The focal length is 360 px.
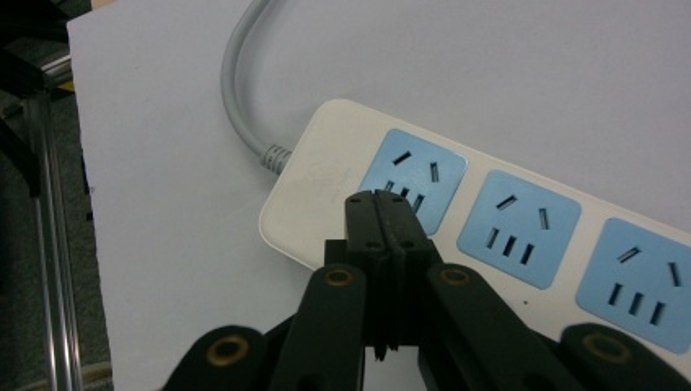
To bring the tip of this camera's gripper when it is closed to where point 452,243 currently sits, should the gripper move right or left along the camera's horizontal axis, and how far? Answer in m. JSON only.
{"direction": "right", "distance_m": 0.029}

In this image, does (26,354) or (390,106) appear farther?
(26,354)

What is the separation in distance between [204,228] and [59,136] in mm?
1196

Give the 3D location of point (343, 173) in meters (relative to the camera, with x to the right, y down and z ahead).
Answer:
(-0.001, -0.009, 0.144)

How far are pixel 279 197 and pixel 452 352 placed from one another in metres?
0.10

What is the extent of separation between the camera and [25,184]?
1.03 m

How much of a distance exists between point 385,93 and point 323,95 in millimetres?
33

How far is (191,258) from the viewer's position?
0.18 meters

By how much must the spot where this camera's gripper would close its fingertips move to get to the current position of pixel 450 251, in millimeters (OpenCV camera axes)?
(29, 13, 16)

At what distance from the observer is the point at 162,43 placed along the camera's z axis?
21.5 cm

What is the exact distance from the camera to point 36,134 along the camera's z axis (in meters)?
1.07

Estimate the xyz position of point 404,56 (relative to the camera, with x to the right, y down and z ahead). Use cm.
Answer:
(3.1, -7.4, 18.6)

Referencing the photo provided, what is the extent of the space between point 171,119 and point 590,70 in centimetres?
21.9

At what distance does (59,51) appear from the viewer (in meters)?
1.13

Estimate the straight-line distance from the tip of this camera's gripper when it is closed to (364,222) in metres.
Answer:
0.02

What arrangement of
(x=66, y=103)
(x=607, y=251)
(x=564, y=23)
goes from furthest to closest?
(x=66, y=103) > (x=564, y=23) > (x=607, y=251)

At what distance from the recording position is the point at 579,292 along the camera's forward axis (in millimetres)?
118

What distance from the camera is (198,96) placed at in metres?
0.20

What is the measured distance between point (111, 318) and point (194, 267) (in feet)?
0.17

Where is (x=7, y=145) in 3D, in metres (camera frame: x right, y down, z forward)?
(-0.944, -0.140, 0.981)

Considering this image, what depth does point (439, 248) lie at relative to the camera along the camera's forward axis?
13.0 cm

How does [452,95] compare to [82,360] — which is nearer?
[452,95]

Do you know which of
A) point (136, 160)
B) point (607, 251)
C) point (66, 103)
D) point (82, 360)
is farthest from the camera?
point (66, 103)

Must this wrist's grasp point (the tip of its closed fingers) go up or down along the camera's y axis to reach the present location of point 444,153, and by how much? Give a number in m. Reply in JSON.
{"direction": "up", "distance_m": 0.024}

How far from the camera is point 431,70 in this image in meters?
0.18

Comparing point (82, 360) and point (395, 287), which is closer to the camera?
point (395, 287)
